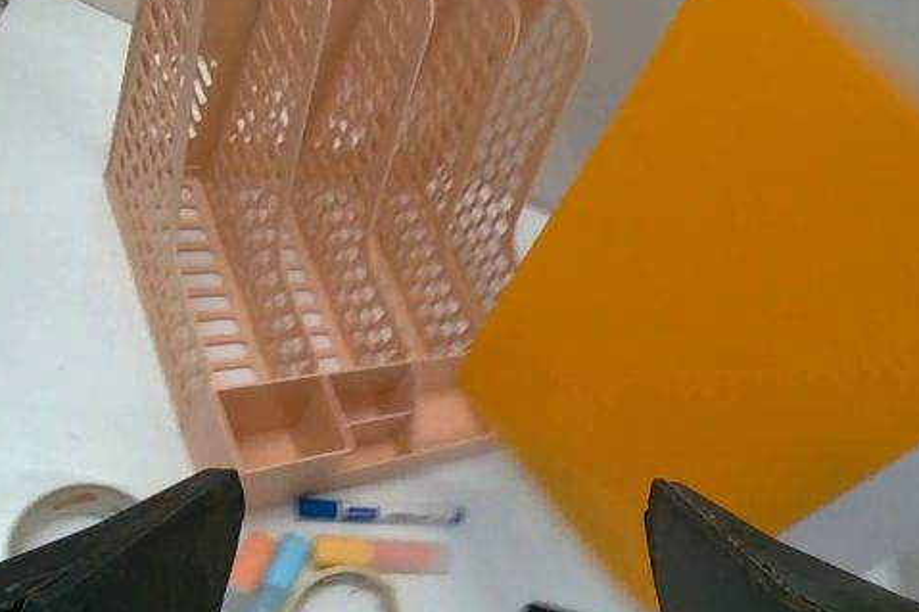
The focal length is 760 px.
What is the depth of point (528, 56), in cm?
66.8
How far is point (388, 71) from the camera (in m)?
0.58
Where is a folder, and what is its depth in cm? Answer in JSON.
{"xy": [777, 306], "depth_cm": 32.7}
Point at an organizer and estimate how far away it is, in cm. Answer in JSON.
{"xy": [336, 229], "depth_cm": 72.7}
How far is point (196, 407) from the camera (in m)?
0.53
